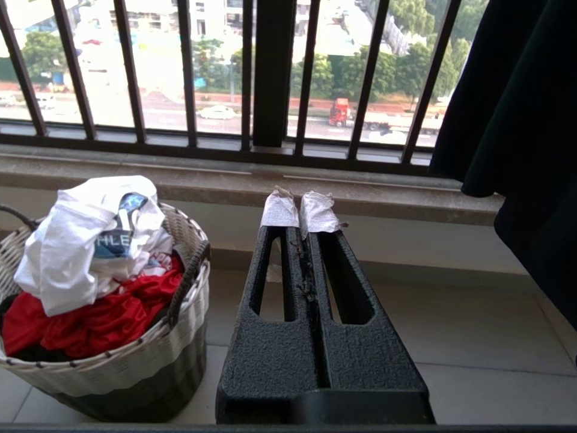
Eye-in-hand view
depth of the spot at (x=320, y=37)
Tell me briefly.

It's 0.806 meters away.

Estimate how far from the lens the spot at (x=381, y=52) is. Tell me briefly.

Maybe 0.820 meters.

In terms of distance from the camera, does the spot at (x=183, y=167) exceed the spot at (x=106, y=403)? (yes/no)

yes

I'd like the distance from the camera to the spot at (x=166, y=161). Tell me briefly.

I'd estimate 0.959 meters.

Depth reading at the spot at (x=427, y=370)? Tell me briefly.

The camera is 0.883 meters from the spot at (x=427, y=370).

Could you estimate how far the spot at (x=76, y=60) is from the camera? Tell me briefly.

I'd say 0.824 meters.

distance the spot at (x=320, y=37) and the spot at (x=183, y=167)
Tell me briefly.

0.435 meters or so.

